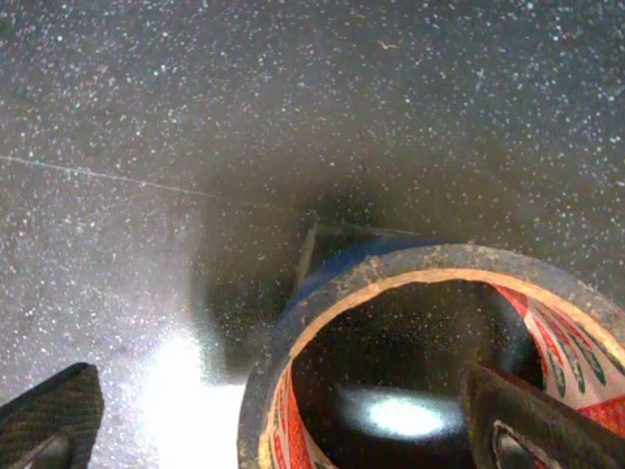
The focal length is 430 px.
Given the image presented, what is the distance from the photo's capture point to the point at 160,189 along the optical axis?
140 millimetres

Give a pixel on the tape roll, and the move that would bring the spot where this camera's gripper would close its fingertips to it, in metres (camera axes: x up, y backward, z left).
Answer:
[439, 258], offset (0.027, 0.017, -0.031)

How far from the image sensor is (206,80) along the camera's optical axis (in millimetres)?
139

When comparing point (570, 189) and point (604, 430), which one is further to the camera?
point (570, 189)

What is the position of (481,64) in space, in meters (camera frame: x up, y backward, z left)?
(0.051, -0.131, -0.050)

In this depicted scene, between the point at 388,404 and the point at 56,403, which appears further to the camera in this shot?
the point at 388,404

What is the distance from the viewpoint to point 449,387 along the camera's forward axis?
0.132 metres

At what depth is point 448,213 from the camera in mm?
132

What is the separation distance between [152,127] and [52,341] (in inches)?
3.29

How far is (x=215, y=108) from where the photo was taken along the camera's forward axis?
0.139 meters

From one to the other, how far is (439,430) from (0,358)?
153 millimetres

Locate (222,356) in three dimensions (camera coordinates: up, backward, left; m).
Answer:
(-0.040, -0.138, 0.030)

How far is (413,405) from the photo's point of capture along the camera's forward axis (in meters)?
0.133

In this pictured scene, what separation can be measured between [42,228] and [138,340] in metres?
0.053

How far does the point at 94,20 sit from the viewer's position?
0.466ft

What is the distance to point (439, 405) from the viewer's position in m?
0.132

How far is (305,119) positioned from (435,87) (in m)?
0.041

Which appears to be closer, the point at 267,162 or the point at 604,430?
the point at 604,430
